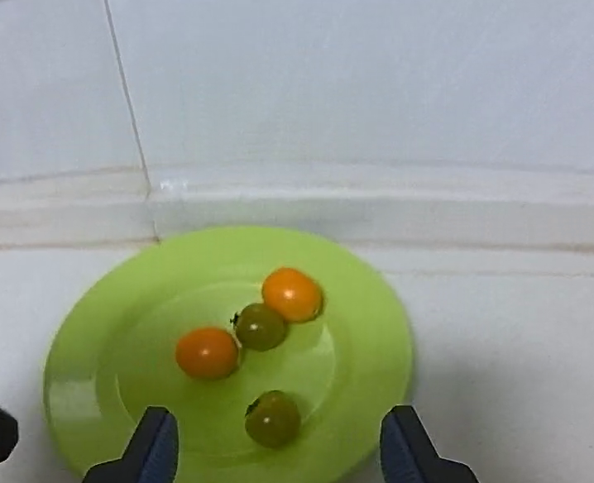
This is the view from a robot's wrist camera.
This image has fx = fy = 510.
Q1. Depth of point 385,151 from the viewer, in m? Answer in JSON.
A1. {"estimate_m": 0.349}

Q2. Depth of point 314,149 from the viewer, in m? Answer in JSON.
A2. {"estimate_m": 0.353}

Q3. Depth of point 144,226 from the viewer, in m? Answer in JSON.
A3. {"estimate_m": 0.390}

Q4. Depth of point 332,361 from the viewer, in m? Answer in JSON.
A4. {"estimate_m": 0.287}

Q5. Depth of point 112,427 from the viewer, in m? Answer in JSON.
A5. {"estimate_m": 0.253}

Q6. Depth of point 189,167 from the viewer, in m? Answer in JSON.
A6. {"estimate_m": 0.371}

